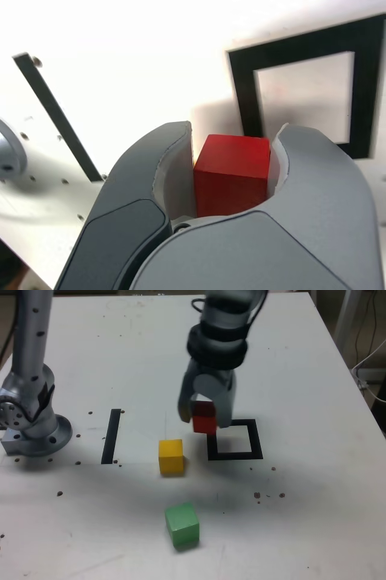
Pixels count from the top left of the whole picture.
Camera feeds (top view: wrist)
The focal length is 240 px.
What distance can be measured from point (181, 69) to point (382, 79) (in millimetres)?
140

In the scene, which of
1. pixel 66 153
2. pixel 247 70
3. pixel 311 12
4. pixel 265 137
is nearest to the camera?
pixel 311 12

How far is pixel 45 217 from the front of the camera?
356mm

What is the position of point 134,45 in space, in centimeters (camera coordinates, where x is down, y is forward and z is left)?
(-7.8, 18.3, 4.4)

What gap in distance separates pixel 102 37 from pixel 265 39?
12.5cm

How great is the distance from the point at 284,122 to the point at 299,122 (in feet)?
0.037

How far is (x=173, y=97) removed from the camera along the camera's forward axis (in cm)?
19.9

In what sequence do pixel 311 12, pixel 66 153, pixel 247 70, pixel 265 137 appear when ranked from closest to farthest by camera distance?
pixel 311 12, pixel 247 70, pixel 265 137, pixel 66 153

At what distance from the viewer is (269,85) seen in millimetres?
176

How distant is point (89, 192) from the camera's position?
296 mm

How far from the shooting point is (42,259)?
0.442 m

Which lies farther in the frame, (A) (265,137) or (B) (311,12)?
(A) (265,137)

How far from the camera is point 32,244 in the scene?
415 millimetres

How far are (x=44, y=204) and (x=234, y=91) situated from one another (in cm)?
31.4

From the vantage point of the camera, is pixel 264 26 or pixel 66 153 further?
pixel 66 153

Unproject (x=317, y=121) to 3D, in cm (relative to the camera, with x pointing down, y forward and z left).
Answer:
(-1.8, 18.2, -9.9)

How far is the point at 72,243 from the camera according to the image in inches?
14.99

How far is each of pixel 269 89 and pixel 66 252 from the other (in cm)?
42.2

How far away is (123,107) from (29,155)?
0.519 feet

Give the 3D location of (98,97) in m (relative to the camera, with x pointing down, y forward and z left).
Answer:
(-0.044, 0.217, 0.086)

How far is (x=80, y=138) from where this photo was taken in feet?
0.816

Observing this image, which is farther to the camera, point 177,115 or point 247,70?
point 177,115

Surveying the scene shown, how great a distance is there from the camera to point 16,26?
0.197m
